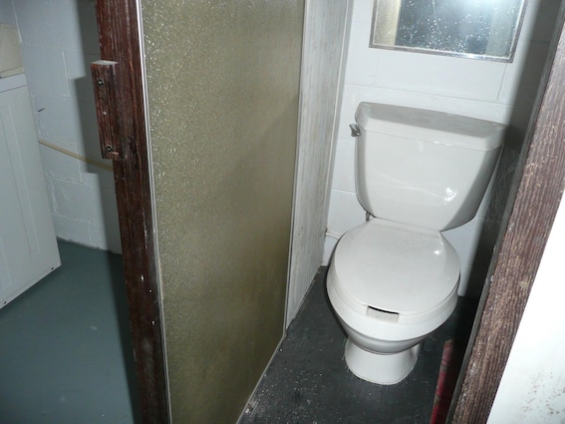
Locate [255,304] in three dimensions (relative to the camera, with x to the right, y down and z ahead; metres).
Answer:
(-0.08, 0.27, 1.33)

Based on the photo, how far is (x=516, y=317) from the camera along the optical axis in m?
0.61

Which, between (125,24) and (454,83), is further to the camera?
(454,83)

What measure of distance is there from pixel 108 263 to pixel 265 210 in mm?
1217

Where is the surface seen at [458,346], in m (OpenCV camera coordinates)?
(0.68, 0.52, 1.76)

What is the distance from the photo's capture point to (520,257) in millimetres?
567

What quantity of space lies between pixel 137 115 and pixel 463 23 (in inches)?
51.9

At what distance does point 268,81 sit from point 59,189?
4.90 ft

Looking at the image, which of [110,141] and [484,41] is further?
[484,41]

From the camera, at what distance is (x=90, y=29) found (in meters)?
1.77

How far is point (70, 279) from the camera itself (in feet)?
6.69

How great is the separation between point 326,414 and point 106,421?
685 millimetres

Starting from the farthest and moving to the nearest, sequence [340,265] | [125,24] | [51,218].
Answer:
[51,218] → [340,265] → [125,24]

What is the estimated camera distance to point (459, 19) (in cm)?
155

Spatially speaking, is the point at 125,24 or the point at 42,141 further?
the point at 42,141

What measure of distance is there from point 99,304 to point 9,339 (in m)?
0.33

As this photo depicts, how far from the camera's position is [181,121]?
0.76 metres

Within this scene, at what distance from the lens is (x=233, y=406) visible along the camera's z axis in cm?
134

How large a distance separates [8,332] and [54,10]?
4.03 feet

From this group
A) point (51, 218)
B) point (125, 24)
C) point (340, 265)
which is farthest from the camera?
point (51, 218)

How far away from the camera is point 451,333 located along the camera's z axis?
1829mm

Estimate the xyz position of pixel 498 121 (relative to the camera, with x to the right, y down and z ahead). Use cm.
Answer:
(78, -33, 164)

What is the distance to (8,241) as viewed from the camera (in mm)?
1763
